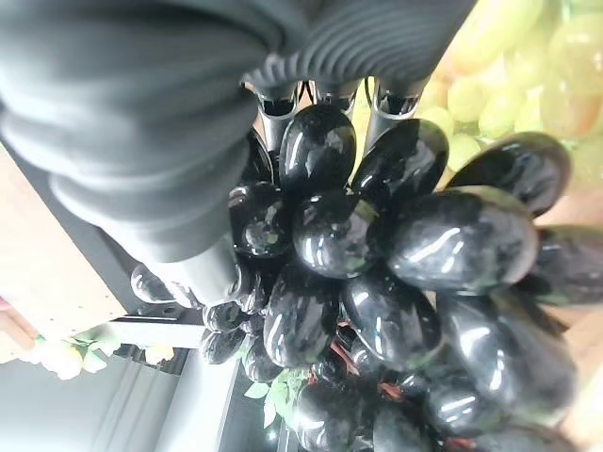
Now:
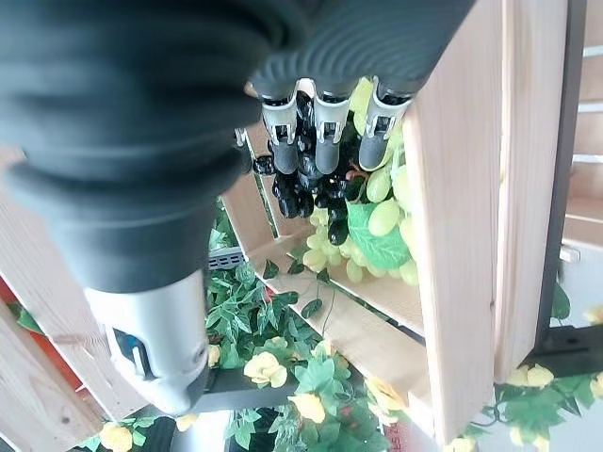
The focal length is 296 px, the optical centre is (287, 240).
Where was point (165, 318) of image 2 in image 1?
moved
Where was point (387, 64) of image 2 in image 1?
on the gripper
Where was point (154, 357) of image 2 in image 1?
moved
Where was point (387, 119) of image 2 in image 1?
moved
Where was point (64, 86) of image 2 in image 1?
moved
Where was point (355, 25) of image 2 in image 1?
on the gripper
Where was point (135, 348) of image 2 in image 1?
moved
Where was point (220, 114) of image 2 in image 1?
on the gripper
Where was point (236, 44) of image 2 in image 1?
on the gripper
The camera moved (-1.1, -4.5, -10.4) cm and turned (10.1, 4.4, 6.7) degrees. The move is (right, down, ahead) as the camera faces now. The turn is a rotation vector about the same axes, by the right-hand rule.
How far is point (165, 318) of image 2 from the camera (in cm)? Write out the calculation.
In image 1: it moved, so can't triangulate
Depth ≈ 6.8 cm
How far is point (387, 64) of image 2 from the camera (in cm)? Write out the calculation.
In image 1: it moves with the camera, so can't triangulate
Depth ≈ 8.2 cm
